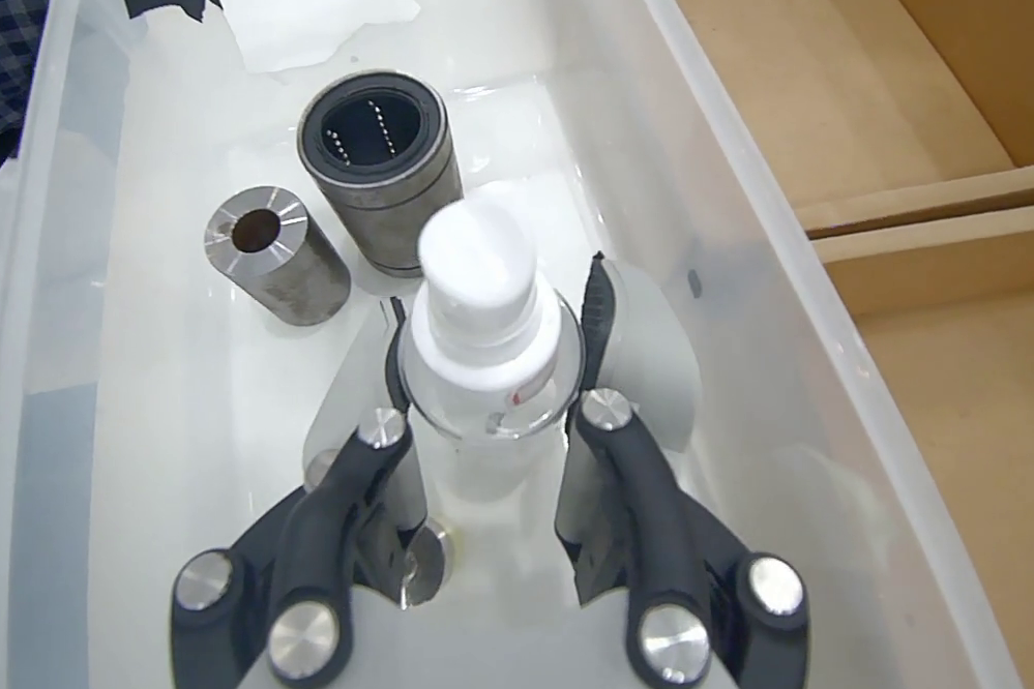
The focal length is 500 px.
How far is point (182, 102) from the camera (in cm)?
21.8
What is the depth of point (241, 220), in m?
0.175
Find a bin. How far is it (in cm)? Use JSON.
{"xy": [747, 189], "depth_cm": 11.9}
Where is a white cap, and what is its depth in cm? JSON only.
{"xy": [477, 250], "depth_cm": 7.6}
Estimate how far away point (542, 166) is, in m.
0.239
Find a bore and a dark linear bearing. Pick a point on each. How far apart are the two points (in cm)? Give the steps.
Bore: at (274, 256), depth ≈ 16.9 cm
Dark linear bearing: at (381, 167), depth ≈ 15.6 cm
Offset across the image ≈ 4.8 cm
Depth offset = 16.9 - 15.6 = 1.3 cm
Total distance = √(offset across the image² + depth offset²) = √(4.8² + 1.3²) = 5.0 cm
